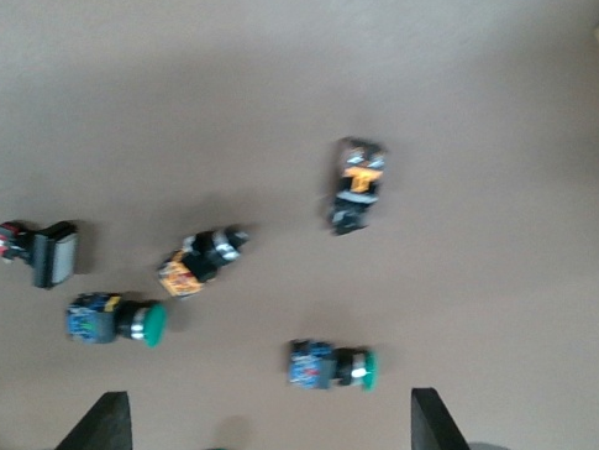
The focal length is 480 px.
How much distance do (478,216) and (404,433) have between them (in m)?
0.246

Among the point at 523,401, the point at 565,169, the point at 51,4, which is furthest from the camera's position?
the point at 523,401

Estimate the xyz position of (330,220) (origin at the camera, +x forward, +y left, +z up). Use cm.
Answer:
(41.1, -2.6, 0.4)

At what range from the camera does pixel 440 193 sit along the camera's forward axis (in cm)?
40.4

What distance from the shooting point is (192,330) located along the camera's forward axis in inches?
17.67

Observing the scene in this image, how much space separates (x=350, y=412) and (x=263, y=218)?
0.746ft

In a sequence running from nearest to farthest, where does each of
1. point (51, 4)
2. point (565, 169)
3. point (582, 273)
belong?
1. point (51, 4)
2. point (565, 169)
3. point (582, 273)

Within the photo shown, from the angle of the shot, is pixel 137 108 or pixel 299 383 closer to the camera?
pixel 137 108

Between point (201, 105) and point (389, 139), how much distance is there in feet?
0.498

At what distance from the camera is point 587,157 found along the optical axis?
394mm

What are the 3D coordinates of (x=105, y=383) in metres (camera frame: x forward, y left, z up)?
(0.470, 0.191, -0.156)

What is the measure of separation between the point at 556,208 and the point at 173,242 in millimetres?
334

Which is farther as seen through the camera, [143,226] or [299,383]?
[299,383]

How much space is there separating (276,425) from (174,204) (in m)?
0.254

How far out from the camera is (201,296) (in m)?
0.436

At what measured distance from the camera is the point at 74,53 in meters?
0.360

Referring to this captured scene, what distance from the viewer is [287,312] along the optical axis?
1.454 ft

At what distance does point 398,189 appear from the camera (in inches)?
15.84

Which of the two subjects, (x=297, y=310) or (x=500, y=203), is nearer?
(x=500, y=203)

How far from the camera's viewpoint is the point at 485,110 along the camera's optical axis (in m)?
0.380

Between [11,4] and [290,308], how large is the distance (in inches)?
12.87

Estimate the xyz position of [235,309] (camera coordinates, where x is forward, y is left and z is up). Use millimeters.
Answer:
(442, 59, -78)

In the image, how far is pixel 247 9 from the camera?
35.1cm
